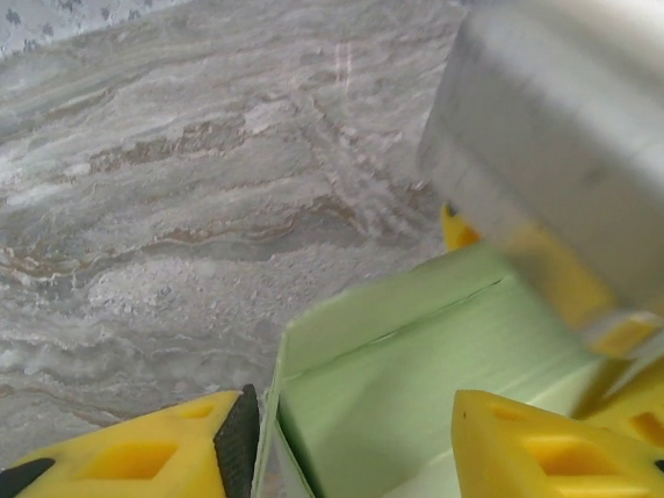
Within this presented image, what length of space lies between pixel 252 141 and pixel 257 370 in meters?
0.193

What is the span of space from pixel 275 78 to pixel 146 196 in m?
0.181

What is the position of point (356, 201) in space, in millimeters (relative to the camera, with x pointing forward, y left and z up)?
(316, -17, 33)

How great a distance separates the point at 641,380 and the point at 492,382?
0.040 metres

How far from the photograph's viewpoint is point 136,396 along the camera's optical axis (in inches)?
8.65

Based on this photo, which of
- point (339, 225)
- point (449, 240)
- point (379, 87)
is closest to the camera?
point (449, 240)

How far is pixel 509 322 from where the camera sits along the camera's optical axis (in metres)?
0.131

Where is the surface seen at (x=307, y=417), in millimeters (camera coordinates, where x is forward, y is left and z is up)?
(112, 6, -41)

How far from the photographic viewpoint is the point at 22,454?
7.90 inches

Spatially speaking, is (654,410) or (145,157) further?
(145,157)

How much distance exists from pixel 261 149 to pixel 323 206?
0.077m

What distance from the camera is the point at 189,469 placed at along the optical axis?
6.2 cm

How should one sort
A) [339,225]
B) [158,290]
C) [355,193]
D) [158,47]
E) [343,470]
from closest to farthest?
[343,470], [158,290], [339,225], [355,193], [158,47]

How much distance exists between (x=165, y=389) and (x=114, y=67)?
12.89 inches

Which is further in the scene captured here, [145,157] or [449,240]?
[145,157]

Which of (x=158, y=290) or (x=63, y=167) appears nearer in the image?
(x=158, y=290)

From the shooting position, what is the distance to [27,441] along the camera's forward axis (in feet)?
0.671

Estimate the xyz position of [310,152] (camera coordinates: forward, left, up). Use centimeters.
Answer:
(35.0, 1.6, 7.4)

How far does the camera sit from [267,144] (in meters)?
0.354

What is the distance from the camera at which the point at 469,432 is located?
7.9 cm

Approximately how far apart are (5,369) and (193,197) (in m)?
0.143

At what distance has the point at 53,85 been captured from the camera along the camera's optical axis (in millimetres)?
395

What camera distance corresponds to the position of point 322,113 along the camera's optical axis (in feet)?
1.267
